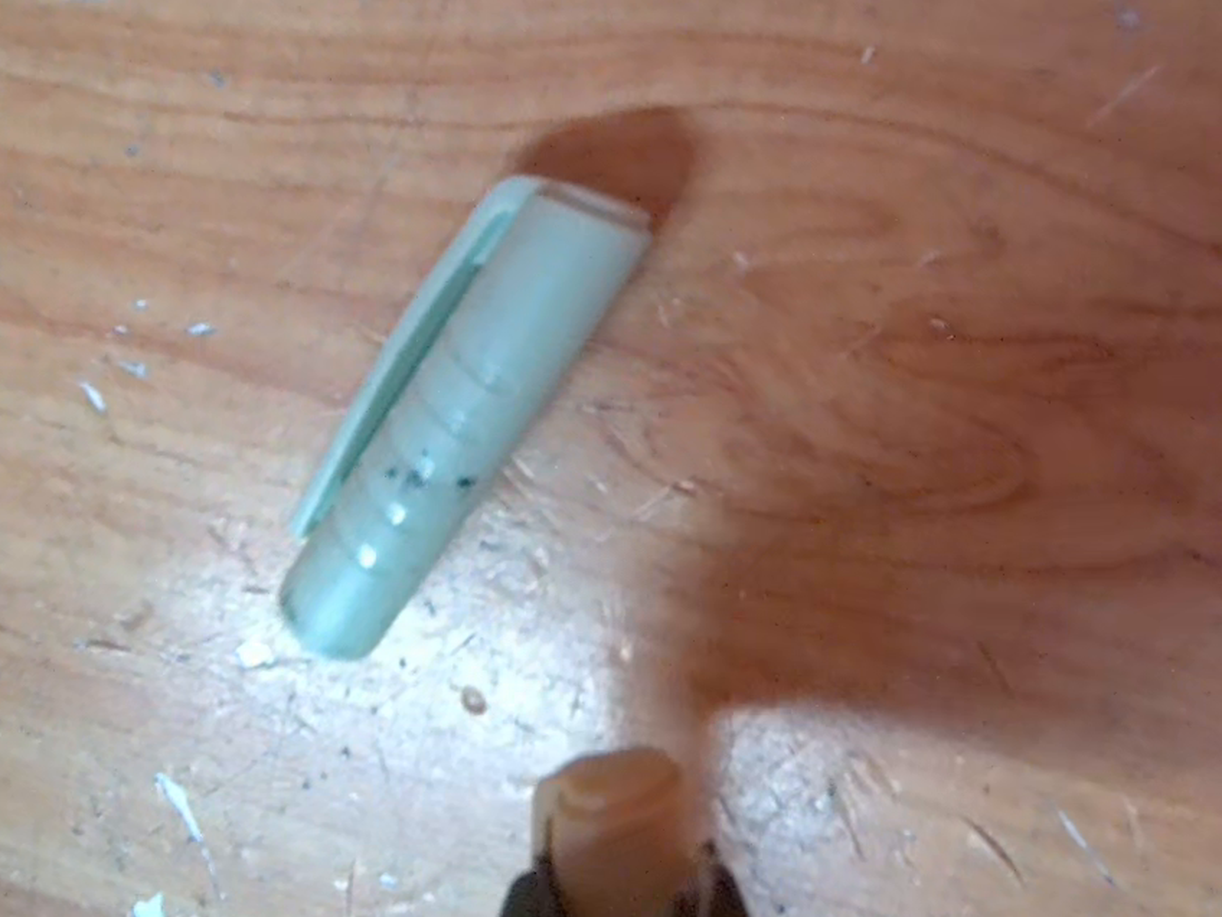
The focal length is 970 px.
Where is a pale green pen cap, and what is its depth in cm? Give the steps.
Pixel: (494, 329)
Edges: (293, 630), (588, 189)
Span in the image = √((588 − 293)² + (630 − 189)²) = 531 px
True span ≈ 5.5 cm
Distance from the camera = focal length × true span / span in the image = 970 × 5.5 / 531 = 10.0 cm
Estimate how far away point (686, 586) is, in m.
0.11
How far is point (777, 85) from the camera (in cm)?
9.7
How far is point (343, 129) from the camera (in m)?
0.11
